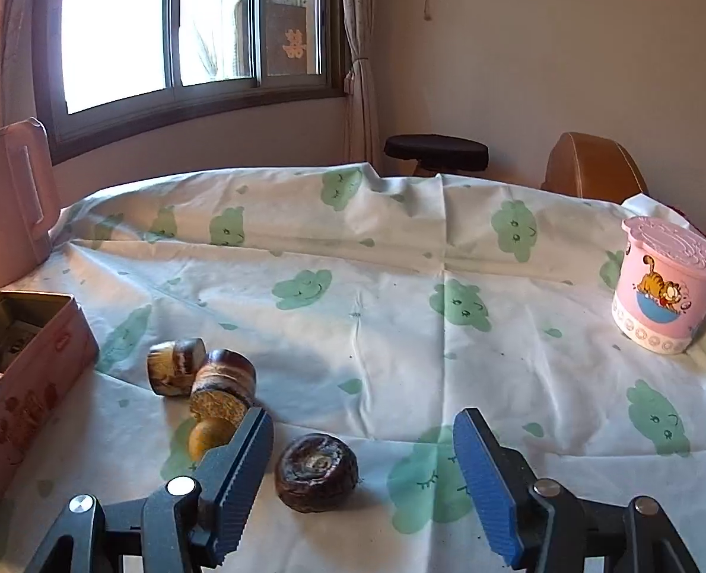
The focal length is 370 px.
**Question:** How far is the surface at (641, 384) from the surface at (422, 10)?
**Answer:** ~254.2 centimetres

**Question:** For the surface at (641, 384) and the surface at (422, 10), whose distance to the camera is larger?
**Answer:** That would be the surface at (422, 10).

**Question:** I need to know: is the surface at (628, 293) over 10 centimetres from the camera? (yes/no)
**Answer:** Yes.

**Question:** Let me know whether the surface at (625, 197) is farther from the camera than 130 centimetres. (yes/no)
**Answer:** No.

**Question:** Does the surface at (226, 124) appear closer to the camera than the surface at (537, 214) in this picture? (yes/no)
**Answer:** No.

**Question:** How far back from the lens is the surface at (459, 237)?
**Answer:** The depth is 31.5 centimetres.

